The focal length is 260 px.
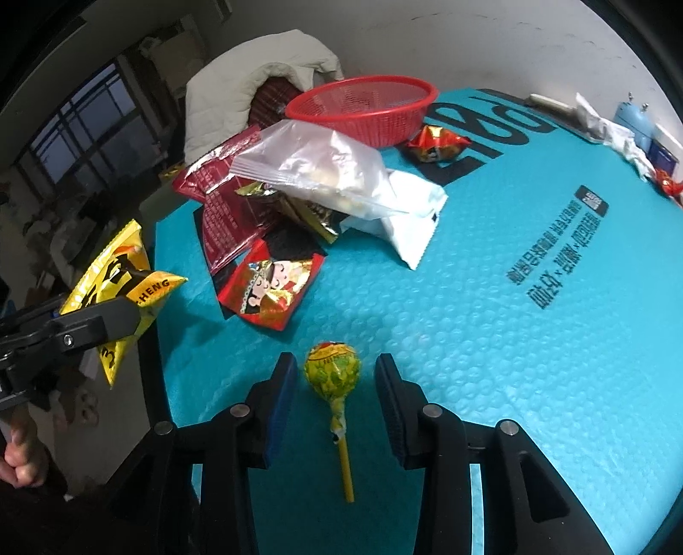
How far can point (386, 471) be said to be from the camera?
0.10 metres

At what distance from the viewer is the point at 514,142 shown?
0.22 meters

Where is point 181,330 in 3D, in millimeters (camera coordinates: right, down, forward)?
(-116, 29, 171)

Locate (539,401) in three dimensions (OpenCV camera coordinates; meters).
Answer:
(0.102, 0.055, 0.094)

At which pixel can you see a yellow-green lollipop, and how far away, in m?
[333,369], 0.111 m

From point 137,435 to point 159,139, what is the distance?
11.009 feet

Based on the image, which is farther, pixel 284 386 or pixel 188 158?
pixel 188 158

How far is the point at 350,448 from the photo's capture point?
0.355ft

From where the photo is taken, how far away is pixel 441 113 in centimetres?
29.4

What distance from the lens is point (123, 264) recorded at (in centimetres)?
9.7

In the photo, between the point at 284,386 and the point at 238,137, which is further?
the point at 238,137

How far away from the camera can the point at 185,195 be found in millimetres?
168

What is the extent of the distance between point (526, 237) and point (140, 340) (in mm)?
319

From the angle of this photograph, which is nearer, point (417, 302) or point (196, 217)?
point (417, 302)

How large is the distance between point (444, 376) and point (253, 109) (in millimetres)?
828

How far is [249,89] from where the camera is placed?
0.56m

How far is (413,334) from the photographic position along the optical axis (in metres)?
0.13

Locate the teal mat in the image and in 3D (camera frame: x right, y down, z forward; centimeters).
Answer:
(491,342), at (8.2, 2.7, 12.0)

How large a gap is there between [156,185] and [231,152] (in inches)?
145.61
